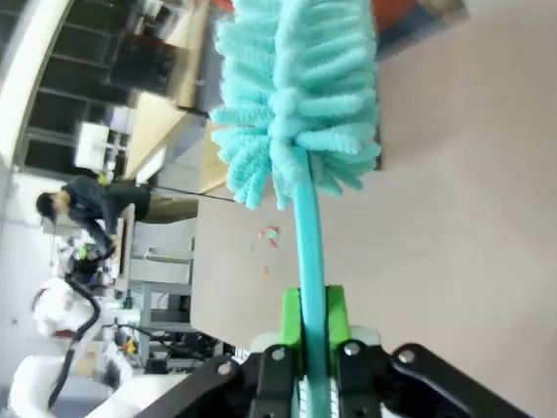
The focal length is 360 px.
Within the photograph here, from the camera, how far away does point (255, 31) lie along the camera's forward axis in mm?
152

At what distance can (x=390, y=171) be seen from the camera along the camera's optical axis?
575 mm

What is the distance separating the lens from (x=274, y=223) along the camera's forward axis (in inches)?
33.64

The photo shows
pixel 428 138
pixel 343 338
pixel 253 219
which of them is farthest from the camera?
pixel 253 219

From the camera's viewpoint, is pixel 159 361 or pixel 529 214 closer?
pixel 529 214

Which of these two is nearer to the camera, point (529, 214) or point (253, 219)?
point (529, 214)

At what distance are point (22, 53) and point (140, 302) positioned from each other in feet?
15.426

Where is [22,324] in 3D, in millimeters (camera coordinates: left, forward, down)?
(4455, 4847, 2016)

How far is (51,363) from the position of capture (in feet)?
2.687

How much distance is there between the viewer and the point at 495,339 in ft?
1.227

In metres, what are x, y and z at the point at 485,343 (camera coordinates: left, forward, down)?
(-0.269, 0.384, 0.172)

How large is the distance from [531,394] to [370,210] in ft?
1.302

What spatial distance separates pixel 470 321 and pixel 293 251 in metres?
0.428

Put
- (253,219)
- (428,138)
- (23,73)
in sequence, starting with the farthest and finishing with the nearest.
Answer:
(23,73), (253,219), (428,138)

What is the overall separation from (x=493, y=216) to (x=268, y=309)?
0.562m

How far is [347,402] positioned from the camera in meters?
0.088

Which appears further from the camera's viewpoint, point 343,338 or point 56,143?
point 56,143

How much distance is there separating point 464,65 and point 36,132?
6.537 metres

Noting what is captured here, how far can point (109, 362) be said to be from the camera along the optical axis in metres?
2.984

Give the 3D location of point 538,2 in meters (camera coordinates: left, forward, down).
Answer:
(-0.374, 0.342, -0.294)

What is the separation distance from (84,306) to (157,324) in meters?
1.797

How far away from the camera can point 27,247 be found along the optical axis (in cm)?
507.8

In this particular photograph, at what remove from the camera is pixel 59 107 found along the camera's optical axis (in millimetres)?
5258
